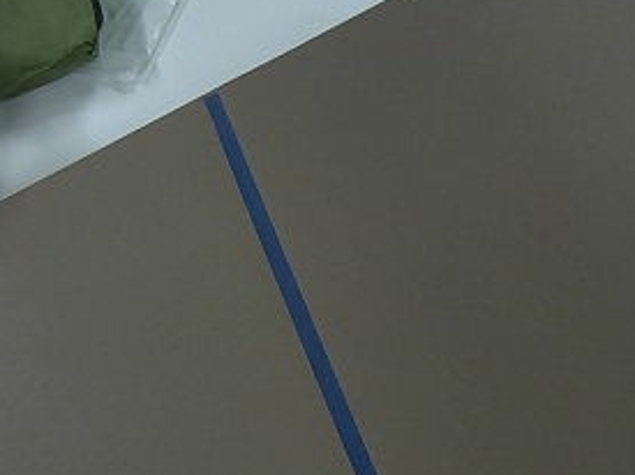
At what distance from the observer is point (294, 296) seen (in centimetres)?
58.3

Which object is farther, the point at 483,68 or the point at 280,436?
the point at 483,68

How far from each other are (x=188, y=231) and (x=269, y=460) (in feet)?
0.485

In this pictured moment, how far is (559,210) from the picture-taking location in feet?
1.825

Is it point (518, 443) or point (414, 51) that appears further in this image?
point (414, 51)

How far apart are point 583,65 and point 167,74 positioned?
346 mm

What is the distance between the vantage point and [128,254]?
2.064ft

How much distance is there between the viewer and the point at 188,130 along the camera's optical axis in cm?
65.4

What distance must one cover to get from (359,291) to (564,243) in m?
0.111

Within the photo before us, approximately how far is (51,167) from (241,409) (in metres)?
0.327

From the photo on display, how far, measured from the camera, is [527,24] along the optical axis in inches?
24.08

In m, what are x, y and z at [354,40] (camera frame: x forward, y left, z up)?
(0.645, -0.022, 0.118)

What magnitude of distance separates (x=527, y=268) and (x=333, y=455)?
13.8 cm

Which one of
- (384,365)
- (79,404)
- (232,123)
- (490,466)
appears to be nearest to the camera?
(490,466)

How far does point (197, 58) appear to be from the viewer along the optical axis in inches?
32.07

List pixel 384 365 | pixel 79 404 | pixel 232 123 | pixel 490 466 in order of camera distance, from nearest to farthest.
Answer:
pixel 490 466
pixel 384 365
pixel 79 404
pixel 232 123

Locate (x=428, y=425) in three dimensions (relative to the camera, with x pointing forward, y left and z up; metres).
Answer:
(0.528, -0.055, -0.093)

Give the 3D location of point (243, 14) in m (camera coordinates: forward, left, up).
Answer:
(0.820, 0.055, 0.168)

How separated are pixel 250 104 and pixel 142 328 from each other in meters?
0.149

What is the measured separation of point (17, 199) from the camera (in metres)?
0.672

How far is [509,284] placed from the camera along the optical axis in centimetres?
54.7

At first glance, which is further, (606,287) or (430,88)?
(430,88)

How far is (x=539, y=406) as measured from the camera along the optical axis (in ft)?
1.688
